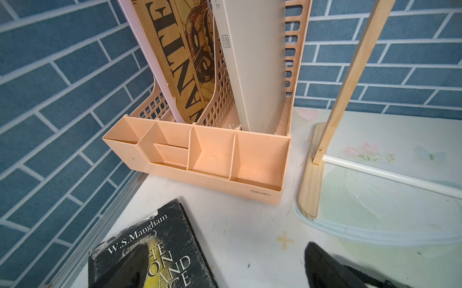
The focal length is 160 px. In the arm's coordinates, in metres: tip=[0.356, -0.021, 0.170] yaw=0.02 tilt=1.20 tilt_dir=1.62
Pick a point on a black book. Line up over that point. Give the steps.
Black book: pixel (178, 267)
Where the gripper would land: (236, 282)
Error right in the picture ≈ -0.080 m
Error up in the picture ≈ 0.017 m
Picture right, in the arm's axes = (cos(yaw), sin(yaw)) = (cos(0.02), sin(0.02)) = (1.000, 0.020)
Picture up, in the arm's axes = (-sin(yaw), cos(yaw)) = (-0.020, 1.000)
Move = error right × picture right + error up × picture up = -0.080 × (1.000, 0.020) + 0.017 × (-0.020, 1.000) = (-0.080, 0.015) m
New position = tip + move = (0.356, -0.021) + (-0.080, 0.015) = (0.276, -0.006) m
Distance to move = √((-0.080)² + 0.015²) = 0.081 m
Lined up before the move (within 0.02 m)? 0.081 ≥ 0.02, so no
